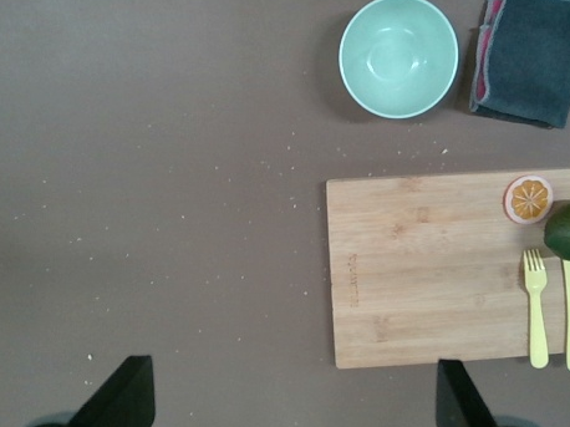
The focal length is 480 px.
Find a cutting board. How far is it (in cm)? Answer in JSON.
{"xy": [426, 249], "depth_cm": 56.9}
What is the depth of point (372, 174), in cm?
56.3
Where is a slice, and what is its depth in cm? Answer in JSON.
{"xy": [529, 196], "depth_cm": 55.4}
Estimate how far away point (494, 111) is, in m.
0.547
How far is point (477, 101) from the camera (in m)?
0.513
